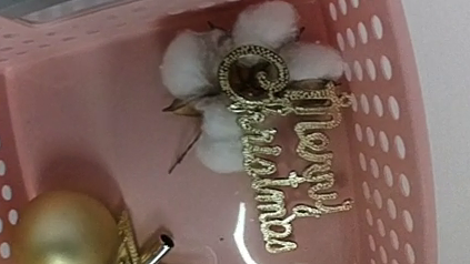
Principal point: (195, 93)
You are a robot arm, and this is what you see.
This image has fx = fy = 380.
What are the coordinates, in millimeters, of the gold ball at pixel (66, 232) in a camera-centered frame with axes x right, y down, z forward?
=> (-62, 67, 169)
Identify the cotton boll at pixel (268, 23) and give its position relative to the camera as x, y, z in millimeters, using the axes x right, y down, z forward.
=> (34, -33, 176)
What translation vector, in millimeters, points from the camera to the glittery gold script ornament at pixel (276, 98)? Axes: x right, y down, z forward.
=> (38, 2, 178)
